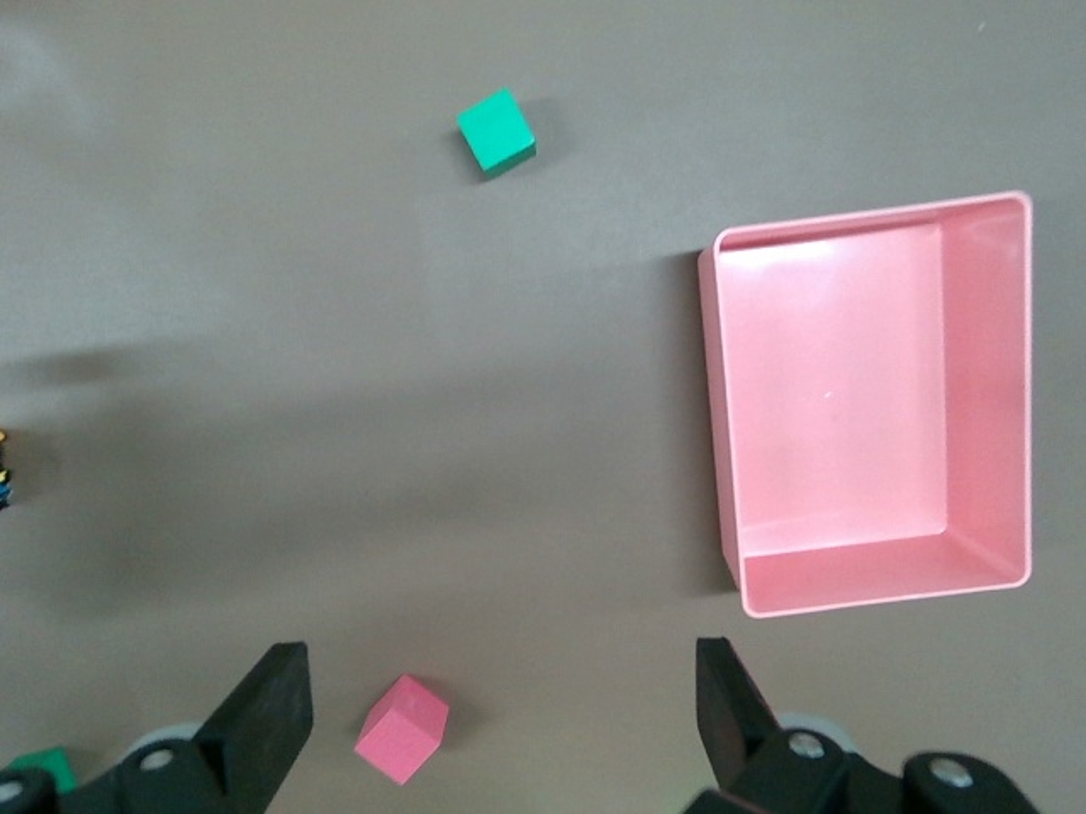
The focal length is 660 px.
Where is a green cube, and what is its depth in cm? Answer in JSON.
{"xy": [499, 136], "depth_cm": 53.1}
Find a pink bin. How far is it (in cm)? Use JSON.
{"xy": [869, 331], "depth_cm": 60.9}
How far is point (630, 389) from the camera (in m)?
0.620
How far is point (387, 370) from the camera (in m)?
0.618
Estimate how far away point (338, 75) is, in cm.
57.0
